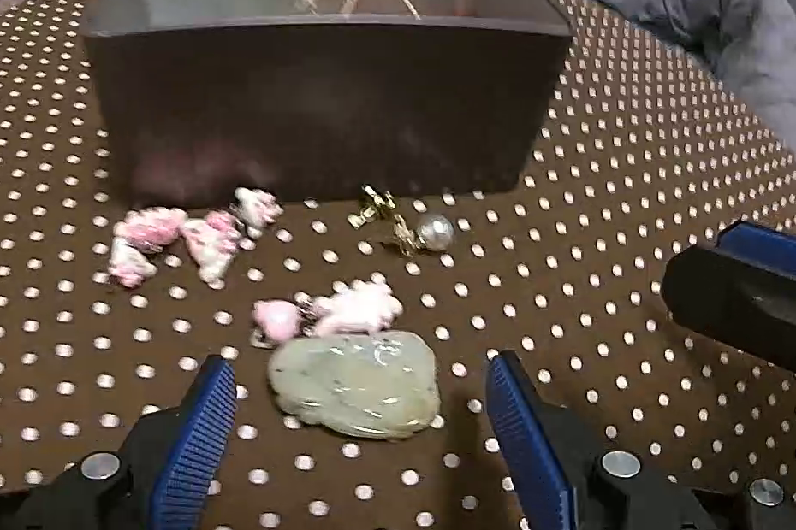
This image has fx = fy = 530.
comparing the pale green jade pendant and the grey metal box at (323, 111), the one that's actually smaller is the pale green jade pendant.
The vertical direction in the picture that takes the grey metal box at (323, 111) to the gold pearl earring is down.
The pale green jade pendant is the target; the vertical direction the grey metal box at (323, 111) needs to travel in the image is down.
